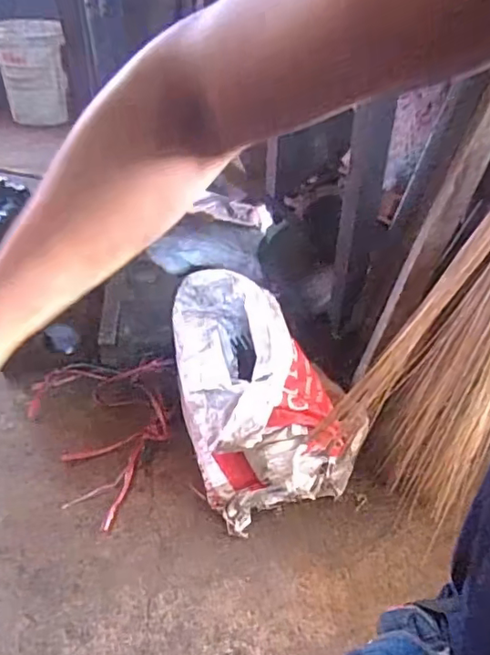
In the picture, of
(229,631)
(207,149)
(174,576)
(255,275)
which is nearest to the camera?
(207,149)

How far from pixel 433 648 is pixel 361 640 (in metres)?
0.38

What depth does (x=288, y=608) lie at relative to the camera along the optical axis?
708 millimetres

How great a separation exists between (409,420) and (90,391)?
612 millimetres

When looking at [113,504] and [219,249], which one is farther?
[219,249]

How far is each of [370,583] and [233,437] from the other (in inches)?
11.39

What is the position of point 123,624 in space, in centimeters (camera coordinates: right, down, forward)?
(-16.4, 39.9, 67.9)

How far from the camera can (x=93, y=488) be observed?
0.88 m

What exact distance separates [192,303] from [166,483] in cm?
31.9

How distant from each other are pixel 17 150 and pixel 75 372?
1670 mm

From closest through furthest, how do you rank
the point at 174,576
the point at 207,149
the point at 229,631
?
1. the point at 207,149
2. the point at 229,631
3. the point at 174,576

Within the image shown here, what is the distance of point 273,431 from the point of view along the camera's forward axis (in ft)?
2.61

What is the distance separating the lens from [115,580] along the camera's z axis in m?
0.73

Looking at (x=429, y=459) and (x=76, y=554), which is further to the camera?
(x=429, y=459)

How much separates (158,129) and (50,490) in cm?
70.5

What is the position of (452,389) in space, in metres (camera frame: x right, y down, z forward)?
(0.317, 0.099, 0.845)

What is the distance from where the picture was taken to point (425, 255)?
91.2 centimetres

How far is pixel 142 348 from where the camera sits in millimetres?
1130

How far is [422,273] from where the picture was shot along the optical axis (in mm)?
921

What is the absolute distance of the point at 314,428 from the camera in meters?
0.82

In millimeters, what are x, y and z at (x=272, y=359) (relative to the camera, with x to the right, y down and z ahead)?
(40, 51, 800)

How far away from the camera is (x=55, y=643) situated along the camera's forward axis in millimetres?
652

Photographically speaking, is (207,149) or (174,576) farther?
(174,576)
